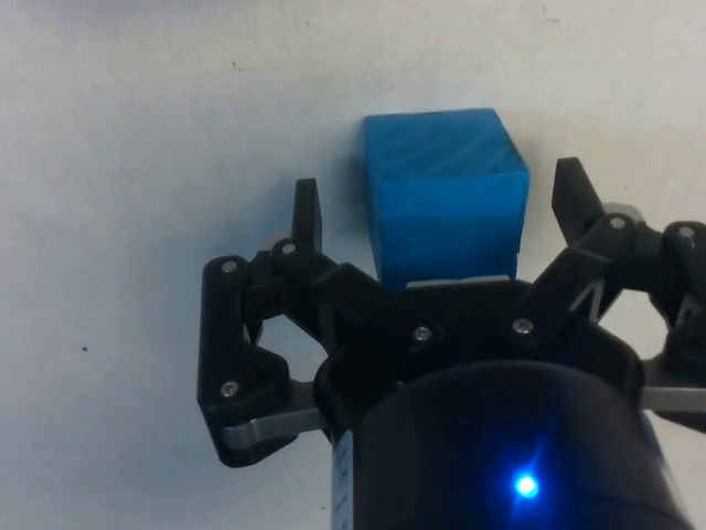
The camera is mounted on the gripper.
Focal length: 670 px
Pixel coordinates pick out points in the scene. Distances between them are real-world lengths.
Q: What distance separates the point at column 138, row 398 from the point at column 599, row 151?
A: 24.1 centimetres
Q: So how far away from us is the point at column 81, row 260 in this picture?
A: 28.1 centimetres
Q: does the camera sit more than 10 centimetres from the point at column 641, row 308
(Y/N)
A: Y
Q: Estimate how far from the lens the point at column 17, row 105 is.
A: 23.9 centimetres
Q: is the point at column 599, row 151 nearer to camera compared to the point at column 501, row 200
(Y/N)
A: N
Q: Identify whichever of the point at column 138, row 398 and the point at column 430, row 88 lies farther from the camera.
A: the point at column 138, row 398
